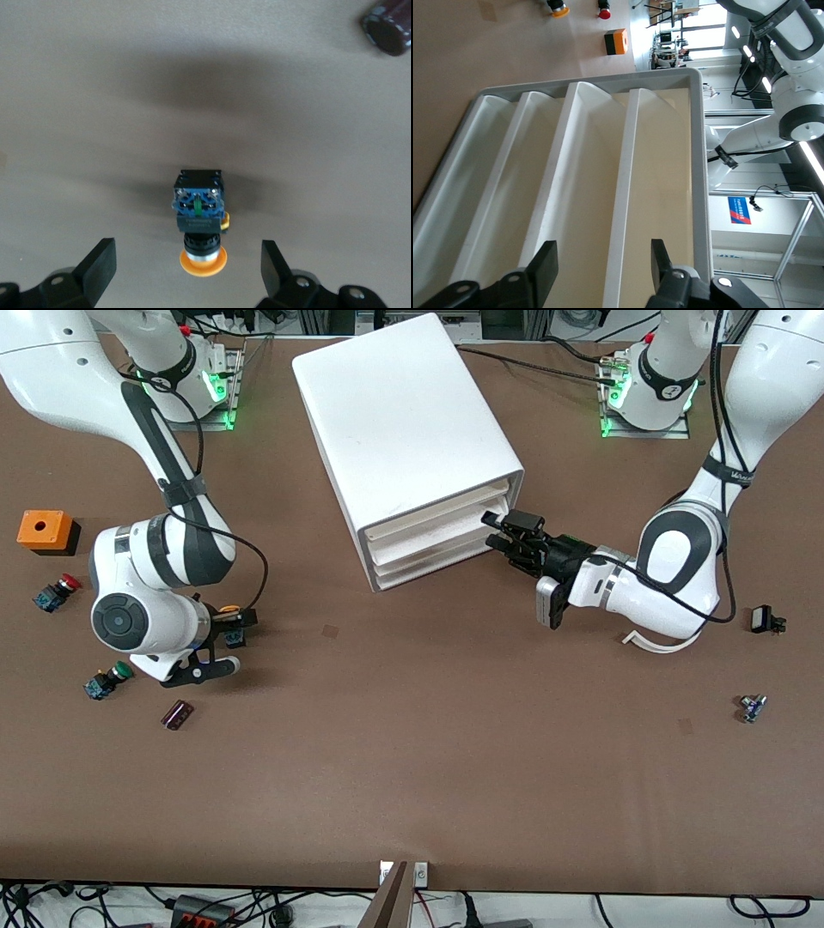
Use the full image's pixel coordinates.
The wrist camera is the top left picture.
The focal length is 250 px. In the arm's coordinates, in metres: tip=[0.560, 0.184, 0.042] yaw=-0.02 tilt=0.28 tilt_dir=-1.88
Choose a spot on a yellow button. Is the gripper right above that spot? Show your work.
Yellow button: at (200, 221)
Spot straight below the gripper: (194, 226)
Gap right in the image ~ 0.005 m
Gap up in the image ~ 0.005 m
Image right, in the arm's axes = (cos(yaw), sin(yaw)) = (cos(-0.02), sin(-0.02)) = (1.000, -0.020)
Image up, in the arm's axes = (-sin(yaw), cos(yaw)) = (0.020, 1.000)
Move = gap right * image right + gap up * image up = 0.005 * (1.000, -0.020) + 0.005 * (0.020, 1.000) = (0.005, 0.005) m
Goal = tip + move = (0.560, 0.184) + (0.005, 0.005) = (0.565, 0.189) m
Length of the move = sqrt(0.005**2 + 0.005**2) = 0.007 m
Lined up (within 0.02 m)? 0.007 < 0.02, so yes
